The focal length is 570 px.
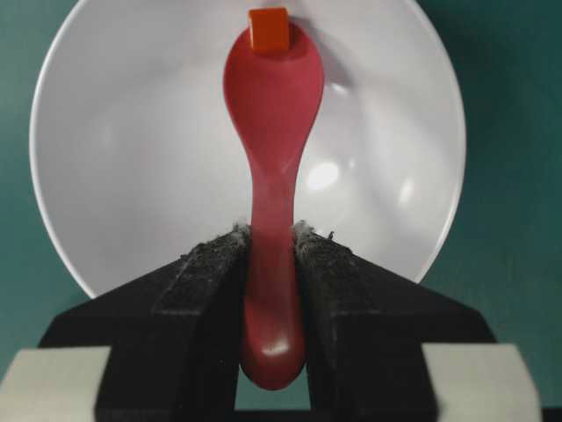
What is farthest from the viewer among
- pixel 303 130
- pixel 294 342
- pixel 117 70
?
pixel 117 70

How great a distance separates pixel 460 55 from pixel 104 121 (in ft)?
0.503

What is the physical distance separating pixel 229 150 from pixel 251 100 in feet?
0.258

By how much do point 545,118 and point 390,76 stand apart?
0.264 feet

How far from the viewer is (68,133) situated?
0.216 metres

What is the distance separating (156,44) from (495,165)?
155mm

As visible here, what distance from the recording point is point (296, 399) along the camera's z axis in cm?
28.3

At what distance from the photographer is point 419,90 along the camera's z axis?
0.204 metres

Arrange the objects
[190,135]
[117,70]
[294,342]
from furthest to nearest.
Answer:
[190,135], [117,70], [294,342]

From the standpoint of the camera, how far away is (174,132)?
0.252m

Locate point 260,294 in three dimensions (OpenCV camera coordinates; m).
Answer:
(-0.004, 0.020, 0.147)

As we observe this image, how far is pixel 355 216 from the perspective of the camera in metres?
0.240

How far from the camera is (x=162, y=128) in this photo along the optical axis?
0.250 metres

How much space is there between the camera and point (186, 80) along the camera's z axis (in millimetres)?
247

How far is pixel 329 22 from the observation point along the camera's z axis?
0.733 feet

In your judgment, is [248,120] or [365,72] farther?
[365,72]

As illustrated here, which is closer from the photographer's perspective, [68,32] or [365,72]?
[68,32]

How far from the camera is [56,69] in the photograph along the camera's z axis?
0.666 ft

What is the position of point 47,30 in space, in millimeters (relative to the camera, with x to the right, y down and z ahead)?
(-107, -87, 265)

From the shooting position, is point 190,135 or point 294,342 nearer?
point 294,342

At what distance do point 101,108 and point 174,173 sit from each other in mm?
43

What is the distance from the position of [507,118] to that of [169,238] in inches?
6.17

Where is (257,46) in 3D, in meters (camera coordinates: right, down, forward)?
(-0.006, -0.055, 0.181)
